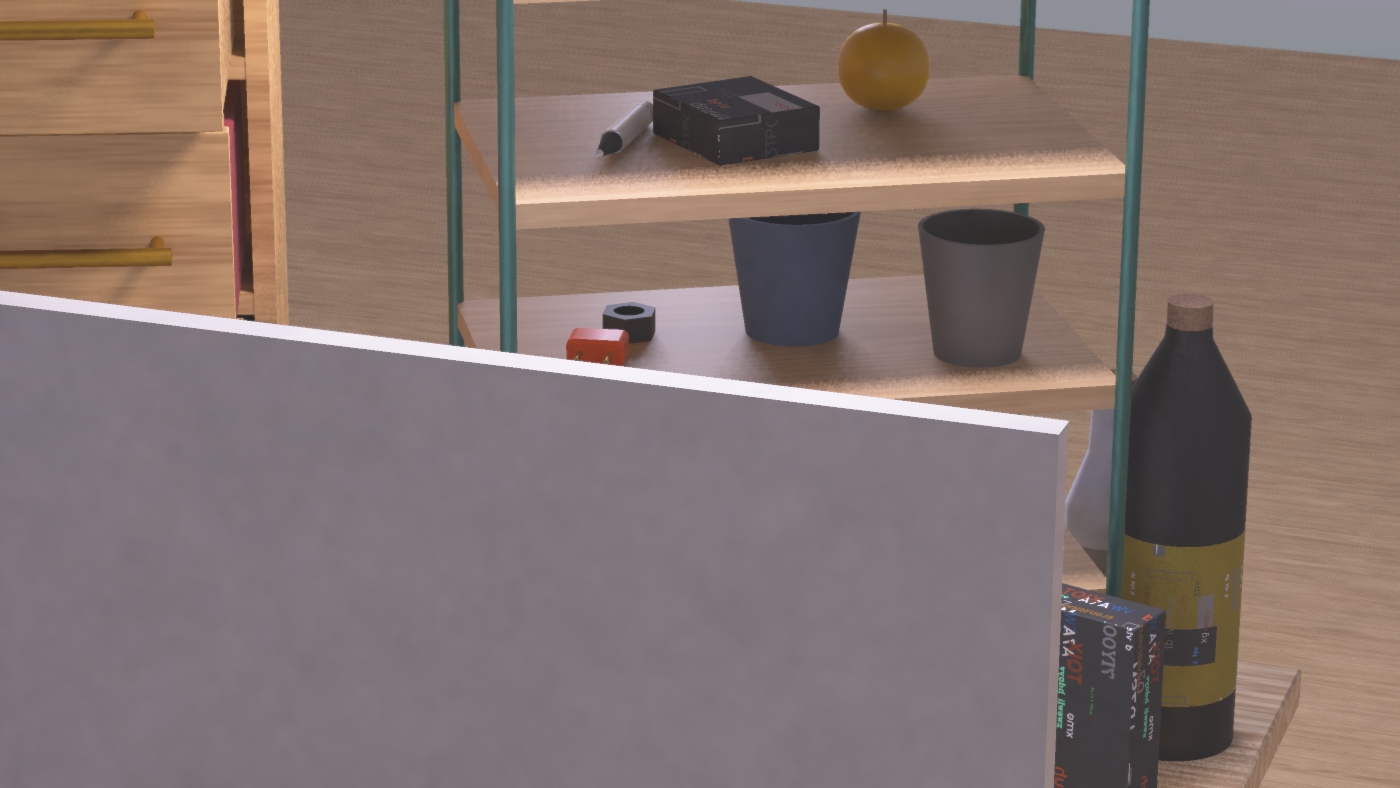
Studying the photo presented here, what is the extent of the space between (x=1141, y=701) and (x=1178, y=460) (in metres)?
0.20

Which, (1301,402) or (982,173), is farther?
(1301,402)

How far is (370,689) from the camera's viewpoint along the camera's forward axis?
1967 millimetres

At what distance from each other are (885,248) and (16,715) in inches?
147.82

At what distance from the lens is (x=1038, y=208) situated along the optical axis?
5927mm

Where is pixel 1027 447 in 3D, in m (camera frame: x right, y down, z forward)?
(0.157, 0.026, 1.799)

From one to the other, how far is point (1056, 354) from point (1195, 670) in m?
0.25

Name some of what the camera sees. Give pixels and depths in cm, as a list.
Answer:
- bottle (1189, 524): 246.9 cm
- box (736, 120): 232.2 cm

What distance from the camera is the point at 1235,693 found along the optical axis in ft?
8.37

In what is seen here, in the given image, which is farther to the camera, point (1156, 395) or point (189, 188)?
point (1156, 395)

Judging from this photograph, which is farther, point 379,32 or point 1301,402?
point 379,32

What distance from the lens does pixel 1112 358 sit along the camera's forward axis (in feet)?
17.22

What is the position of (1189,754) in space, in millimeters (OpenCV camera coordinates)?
(329, 242, 2526)

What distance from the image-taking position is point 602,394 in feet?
6.12

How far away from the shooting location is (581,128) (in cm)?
240.5

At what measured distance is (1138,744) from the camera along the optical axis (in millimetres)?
2339

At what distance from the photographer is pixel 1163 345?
8.098 feet

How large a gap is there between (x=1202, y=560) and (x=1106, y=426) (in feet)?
0.43
